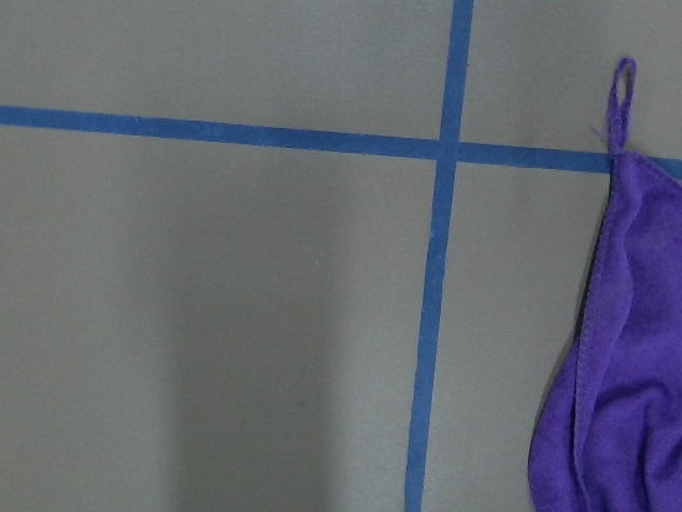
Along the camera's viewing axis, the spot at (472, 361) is 294 millimeters out.
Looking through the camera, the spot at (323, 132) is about 293 millimeters away.
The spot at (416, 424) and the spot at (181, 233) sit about 158 millimeters from each other.
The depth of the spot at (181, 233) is 304 millimeters.
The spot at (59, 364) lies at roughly 315 millimeters from the camera.
